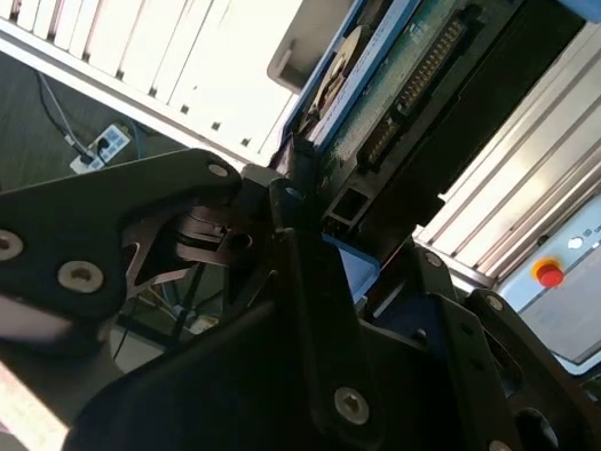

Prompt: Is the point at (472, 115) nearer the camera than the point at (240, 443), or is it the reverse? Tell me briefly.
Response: The point at (240, 443), it seems.

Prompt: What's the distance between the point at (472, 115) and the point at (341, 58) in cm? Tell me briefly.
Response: Straight line: 8.9 cm.

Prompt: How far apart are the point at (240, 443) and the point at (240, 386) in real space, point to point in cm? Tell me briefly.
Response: My estimate is 0.9 cm.

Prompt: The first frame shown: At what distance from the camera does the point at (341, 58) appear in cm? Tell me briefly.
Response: Depth: 18.1 cm.

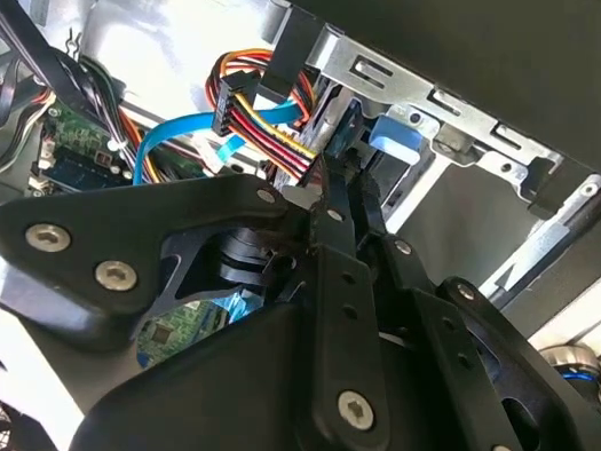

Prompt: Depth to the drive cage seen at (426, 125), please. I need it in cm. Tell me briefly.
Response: 14.4 cm from the camera.

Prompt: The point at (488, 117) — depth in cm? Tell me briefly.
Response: I'd say 12.9 cm.

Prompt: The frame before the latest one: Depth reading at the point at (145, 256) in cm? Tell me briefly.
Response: The depth is 10.4 cm.

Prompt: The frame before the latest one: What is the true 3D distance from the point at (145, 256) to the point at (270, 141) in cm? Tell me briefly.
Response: Estimated: 45.7 cm.

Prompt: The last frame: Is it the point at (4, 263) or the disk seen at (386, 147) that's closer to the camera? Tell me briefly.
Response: The point at (4, 263).

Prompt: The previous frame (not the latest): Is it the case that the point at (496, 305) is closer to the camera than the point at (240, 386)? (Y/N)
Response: N

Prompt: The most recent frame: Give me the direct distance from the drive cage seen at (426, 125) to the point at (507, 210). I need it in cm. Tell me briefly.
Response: Just about 7.4 cm.

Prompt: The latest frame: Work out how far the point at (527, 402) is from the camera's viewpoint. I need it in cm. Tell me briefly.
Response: Maybe 10.0 cm.

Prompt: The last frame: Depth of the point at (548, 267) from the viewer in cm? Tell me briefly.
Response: It's about 15.3 cm away.

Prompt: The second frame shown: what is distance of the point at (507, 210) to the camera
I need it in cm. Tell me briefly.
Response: 19.3 cm from the camera.

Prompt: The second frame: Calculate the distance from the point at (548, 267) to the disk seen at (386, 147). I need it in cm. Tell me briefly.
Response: My estimate is 7.0 cm.

